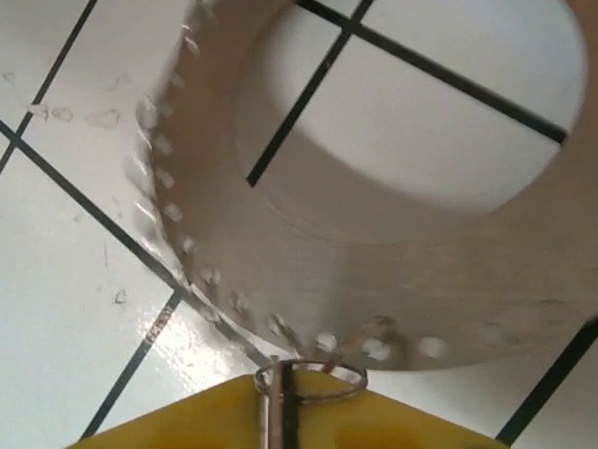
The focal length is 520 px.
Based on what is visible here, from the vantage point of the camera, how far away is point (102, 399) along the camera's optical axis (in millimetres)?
180

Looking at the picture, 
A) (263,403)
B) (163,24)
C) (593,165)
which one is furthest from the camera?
(163,24)

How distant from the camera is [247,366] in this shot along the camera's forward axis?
0.532 feet

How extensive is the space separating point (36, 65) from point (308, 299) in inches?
5.91

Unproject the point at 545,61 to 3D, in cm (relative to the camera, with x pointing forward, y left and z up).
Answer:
(14.0, -6.5, 4.3)

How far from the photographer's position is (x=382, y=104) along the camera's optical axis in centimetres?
15.4

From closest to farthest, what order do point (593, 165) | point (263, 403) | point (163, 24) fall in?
point (263, 403) → point (593, 165) → point (163, 24)

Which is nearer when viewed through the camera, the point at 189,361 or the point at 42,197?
the point at 189,361

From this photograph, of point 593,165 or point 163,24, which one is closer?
point 593,165

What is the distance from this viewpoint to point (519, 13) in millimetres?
143

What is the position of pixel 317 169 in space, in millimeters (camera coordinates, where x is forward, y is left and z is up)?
(159, -5, 17)

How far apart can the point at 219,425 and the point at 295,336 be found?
6.9 cm

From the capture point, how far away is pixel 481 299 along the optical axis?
0.132m

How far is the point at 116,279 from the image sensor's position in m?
0.181

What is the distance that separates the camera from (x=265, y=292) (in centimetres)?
14.8

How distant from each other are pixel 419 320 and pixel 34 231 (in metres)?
0.148

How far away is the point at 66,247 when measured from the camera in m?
0.190

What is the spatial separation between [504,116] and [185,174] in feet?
0.310

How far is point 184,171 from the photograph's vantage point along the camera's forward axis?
6.44 inches

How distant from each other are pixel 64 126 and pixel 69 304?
68mm

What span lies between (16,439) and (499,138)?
19.8cm

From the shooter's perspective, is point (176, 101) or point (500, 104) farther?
point (176, 101)

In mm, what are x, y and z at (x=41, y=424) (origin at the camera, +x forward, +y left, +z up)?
(188, 95, -74)
